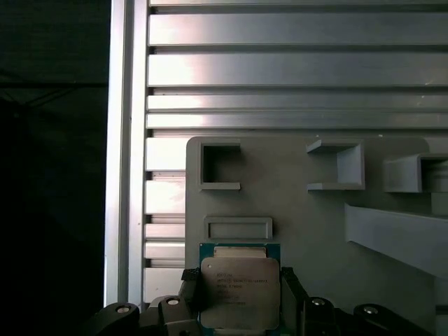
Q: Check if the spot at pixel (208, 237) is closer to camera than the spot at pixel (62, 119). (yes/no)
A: Yes.
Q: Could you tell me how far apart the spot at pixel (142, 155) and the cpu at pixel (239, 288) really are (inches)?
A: 6.2 in.
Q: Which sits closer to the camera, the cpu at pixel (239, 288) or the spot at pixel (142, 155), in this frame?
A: The cpu at pixel (239, 288).
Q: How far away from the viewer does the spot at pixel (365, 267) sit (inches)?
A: 9.5 in.
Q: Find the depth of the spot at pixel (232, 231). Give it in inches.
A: 9.3 in.
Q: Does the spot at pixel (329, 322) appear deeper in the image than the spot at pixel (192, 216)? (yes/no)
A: No.
